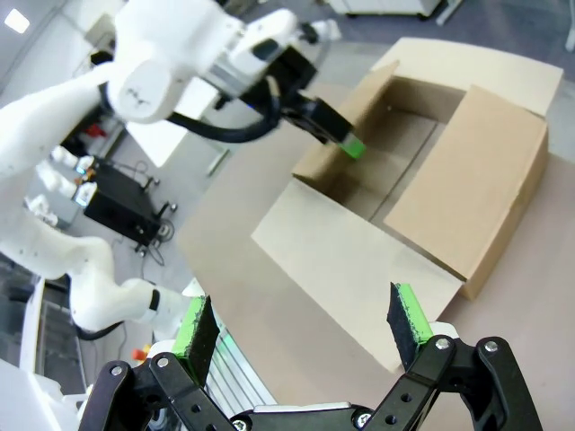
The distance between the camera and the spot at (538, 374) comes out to 29.5 cm.
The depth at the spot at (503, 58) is 39.5 cm.
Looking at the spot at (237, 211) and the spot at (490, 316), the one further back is the spot at (237, 211).
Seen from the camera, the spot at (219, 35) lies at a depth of 31.3 cm.
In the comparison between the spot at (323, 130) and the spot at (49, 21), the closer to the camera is the spot at (323, 130).
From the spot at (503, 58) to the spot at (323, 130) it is 34.0 cm.
